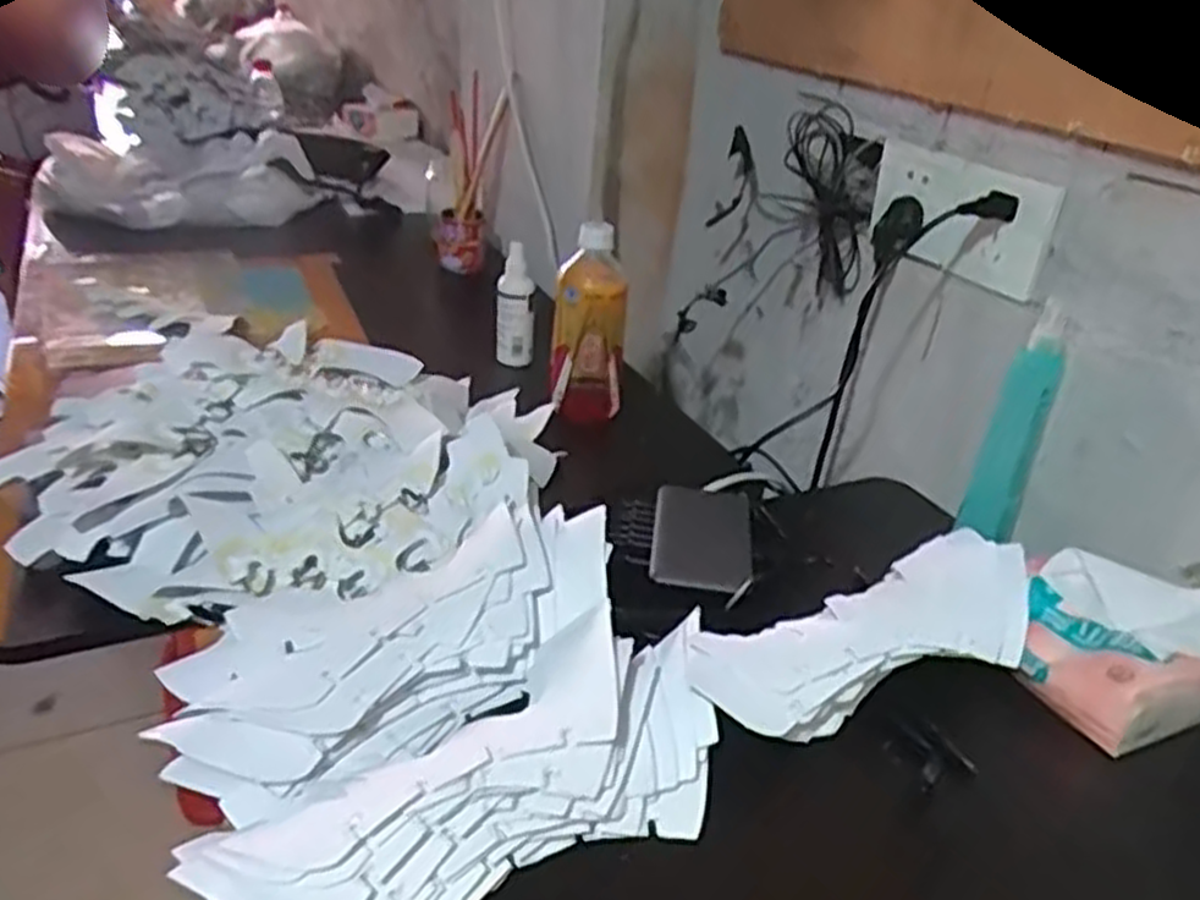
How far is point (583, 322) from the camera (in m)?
0.84
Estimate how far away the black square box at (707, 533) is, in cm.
68.5
